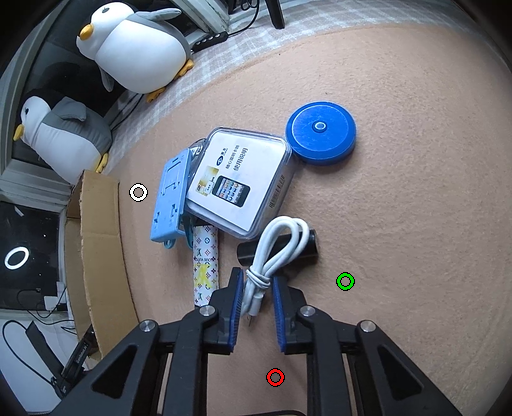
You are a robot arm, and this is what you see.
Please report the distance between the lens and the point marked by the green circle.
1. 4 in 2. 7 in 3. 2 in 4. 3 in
1.
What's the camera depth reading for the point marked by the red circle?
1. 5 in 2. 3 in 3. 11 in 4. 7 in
1.
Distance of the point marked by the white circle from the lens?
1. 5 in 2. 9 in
2.
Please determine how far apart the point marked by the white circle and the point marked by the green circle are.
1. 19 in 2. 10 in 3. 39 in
2.
